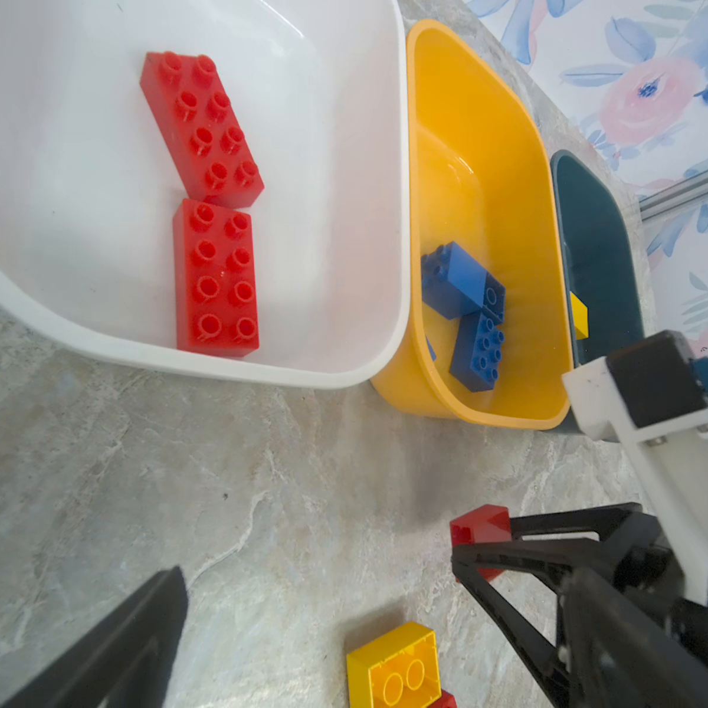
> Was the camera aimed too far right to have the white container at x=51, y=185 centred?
Yes
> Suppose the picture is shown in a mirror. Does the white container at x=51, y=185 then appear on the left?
No
